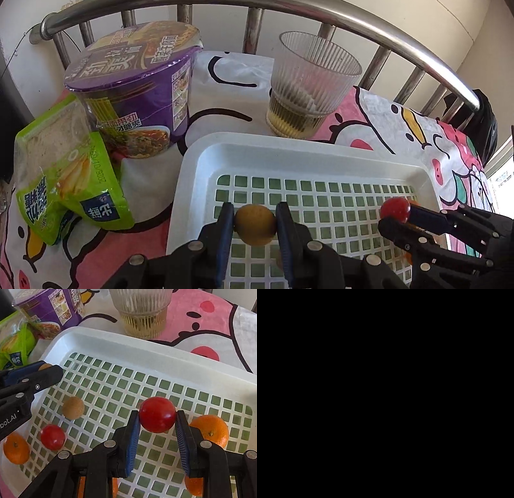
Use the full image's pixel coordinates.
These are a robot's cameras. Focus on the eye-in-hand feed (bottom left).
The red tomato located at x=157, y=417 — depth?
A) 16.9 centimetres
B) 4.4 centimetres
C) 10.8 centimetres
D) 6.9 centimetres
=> C
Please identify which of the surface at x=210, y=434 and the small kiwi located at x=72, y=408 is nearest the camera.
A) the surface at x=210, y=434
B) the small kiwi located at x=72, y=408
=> A
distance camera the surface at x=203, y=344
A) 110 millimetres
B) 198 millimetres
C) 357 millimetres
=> B
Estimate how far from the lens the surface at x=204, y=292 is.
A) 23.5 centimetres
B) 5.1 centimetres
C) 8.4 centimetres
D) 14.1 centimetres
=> A
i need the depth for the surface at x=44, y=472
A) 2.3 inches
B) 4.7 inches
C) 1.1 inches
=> A
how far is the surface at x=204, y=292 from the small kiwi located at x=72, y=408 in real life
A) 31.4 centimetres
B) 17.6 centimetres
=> A
